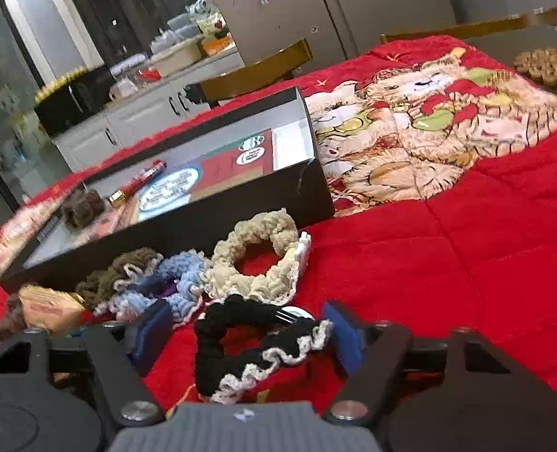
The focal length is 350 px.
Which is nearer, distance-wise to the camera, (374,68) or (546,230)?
(546,230)

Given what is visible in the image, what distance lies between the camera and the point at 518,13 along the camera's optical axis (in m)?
0.831

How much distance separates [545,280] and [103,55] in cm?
263.4

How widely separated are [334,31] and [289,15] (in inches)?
7.38

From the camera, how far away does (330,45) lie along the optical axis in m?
1.292

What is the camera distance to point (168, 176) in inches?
15.64

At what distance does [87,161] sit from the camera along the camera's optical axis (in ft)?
6.579

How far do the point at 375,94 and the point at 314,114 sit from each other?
2.99 inches

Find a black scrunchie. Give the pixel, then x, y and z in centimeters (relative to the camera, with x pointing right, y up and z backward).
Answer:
(245, 353), at (-1.0, -4.1, -11.1)

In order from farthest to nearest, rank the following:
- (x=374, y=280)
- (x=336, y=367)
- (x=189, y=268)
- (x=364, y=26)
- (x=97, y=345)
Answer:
(x=364, y=26), (x=189, y=268), (x=374, y=280), (x=336, y=367), (x=97, y=345)

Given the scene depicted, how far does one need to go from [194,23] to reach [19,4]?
1.424 m

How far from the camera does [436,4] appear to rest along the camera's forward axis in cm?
115.1

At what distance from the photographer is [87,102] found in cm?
179.3

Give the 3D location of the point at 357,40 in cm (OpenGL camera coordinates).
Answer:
(32.9, 73.1, -127.0)

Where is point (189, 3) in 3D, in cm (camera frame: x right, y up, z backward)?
(-52.4, 138.1, -186.6)

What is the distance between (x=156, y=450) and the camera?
1.76 inches

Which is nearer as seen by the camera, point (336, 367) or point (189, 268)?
point (336, 367)

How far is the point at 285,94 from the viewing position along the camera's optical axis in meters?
0.389
